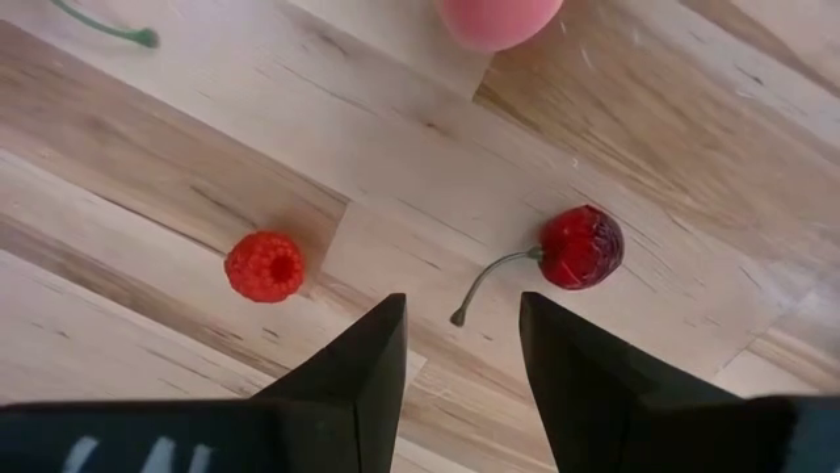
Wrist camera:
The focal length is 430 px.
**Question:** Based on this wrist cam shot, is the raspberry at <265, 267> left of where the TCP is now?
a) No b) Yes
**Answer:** b

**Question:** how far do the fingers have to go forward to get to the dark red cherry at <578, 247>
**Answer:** 1.4 centimeters.

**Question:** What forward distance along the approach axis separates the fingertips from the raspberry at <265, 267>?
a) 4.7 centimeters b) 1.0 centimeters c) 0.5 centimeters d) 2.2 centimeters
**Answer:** d

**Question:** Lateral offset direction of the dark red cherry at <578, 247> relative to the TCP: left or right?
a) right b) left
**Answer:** a

